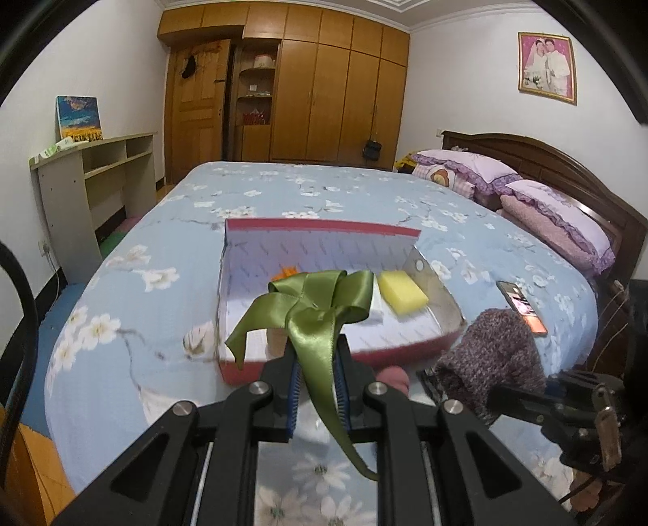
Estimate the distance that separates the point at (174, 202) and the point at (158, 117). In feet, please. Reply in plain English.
9.1 ft
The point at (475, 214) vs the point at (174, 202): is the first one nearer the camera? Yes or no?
no
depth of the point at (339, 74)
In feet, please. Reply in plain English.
7.1 ft, roughly.
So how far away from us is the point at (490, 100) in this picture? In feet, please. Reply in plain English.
It's about 4.3 ft away.
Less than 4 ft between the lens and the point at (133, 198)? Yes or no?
no
